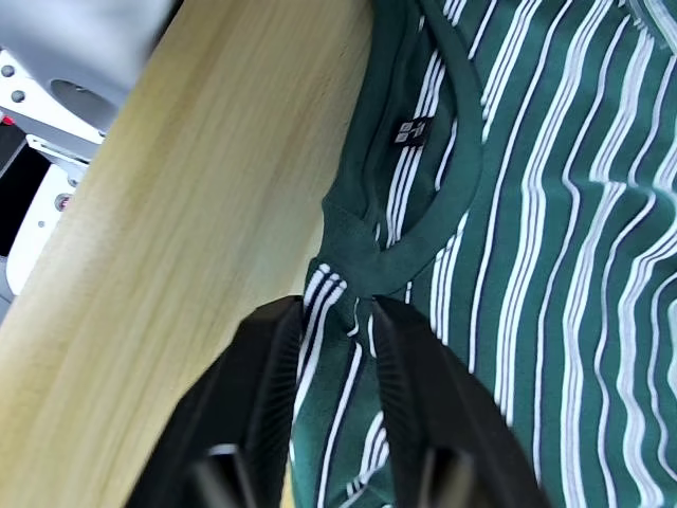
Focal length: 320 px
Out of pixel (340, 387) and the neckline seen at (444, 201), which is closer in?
pixel (340, 387)
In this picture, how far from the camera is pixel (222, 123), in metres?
around 0.142 metres
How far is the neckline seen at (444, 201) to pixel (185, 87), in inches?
around 4.9 inches
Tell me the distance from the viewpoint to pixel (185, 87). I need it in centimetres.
around 14.0 centimetres
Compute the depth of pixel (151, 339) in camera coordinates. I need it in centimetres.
around 12.6 centimetres
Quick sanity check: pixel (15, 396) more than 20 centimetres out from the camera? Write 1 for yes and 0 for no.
0
